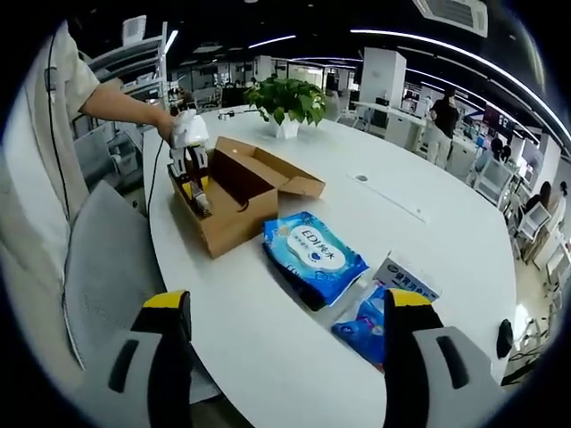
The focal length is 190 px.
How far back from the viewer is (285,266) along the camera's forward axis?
0.890 feet

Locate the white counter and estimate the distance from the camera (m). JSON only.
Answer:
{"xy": [268, 348], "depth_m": 0.209}

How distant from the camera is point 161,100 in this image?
161.7cm

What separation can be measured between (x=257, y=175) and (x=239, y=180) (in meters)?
0.08

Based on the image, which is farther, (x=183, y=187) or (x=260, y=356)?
(x=183, y=187)

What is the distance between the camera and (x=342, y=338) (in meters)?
0.22

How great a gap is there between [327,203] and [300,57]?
692.3cm

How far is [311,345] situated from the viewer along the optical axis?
213mm

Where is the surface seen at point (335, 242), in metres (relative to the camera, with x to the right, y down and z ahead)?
(0.087, 0.055, 0.318)

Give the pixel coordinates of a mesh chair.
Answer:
[103,267]

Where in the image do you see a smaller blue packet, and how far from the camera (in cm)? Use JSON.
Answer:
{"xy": [370, 325], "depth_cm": 18.9}

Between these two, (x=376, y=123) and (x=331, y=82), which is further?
(x=331, y=82)

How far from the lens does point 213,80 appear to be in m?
4.84

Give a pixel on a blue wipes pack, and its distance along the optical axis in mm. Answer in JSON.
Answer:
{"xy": [314, 254], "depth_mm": 287}

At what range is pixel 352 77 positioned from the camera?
4599mm

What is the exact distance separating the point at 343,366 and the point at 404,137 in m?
3.24

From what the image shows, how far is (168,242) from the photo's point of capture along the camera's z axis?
34.2 cm

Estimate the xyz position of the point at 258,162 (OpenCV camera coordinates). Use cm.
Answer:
(-8.8, -15.1, 57.5)

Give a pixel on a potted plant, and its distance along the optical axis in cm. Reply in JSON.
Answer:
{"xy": [287, 102], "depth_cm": 69.0}

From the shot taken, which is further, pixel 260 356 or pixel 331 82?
pixel 331 82

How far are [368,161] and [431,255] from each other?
459 mm

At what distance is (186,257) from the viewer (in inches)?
12.58
